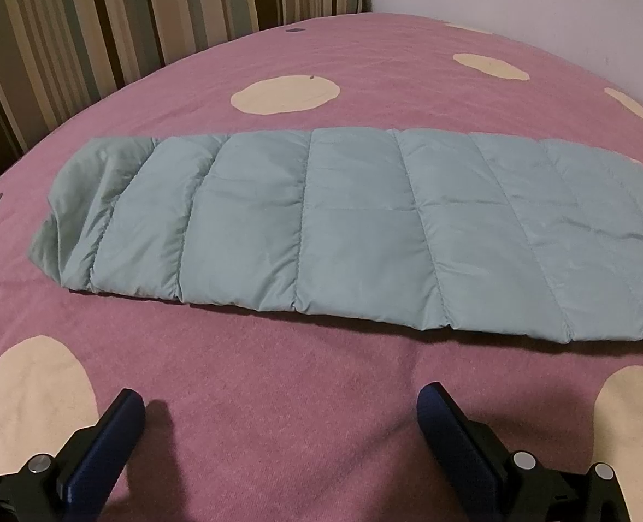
Depth ordering question: the surface at <39, 106> in front of the pink dotted bed cover at <276, 479> relative to the camera? (yes/no)
=> No.
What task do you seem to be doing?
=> Possibly folding or handling quilted fabric
Distance of the surface at <144, 264> from the lens, in cm? Answer in a sentence.
=> In camera coordinates, the surface at <144, 264> has a depth of 14.5 centimetres.
What's the camera depth reading for the surface at <163, 228>, in cm? Answer in a sentence.
=> The z-distance from the camera to the surface at <163, 228> is 15.5 centimetres.
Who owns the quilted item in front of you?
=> I can't tell who owns it from a photo.
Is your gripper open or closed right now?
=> Your gripper is open, with its two fingers spread apart.
Between the pink dotted bed cover at <276, 479> and the surface at <273, 237>, how far is it, in cm? Answer in a sentence.
=> The direct distance between the surface at <273, 237> and the pink dotted bed cover at <276, 479> works out to 9.9 centimetres.
